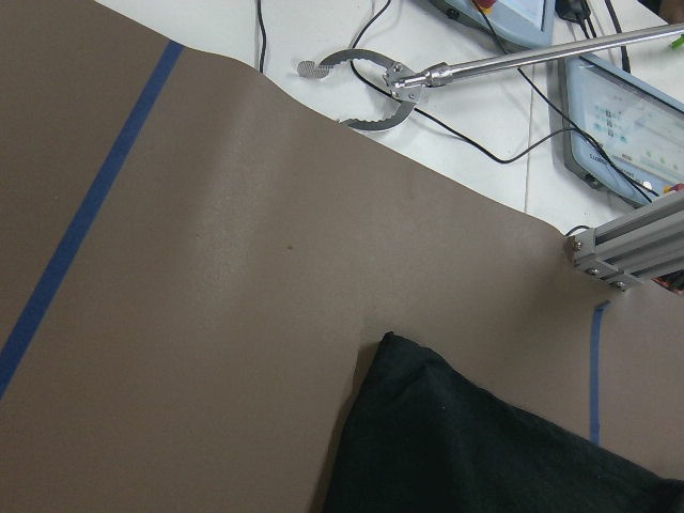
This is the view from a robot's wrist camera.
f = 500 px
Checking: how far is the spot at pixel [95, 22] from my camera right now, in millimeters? 329 millimeters.
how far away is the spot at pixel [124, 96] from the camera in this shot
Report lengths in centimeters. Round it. 32 centimeters.
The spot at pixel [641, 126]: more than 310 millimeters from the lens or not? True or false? True.
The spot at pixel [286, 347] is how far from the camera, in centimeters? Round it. 31 centimeters.
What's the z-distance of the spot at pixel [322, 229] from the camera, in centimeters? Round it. 35 centimeters.
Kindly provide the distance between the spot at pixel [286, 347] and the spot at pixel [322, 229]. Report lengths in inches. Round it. 3 inches.
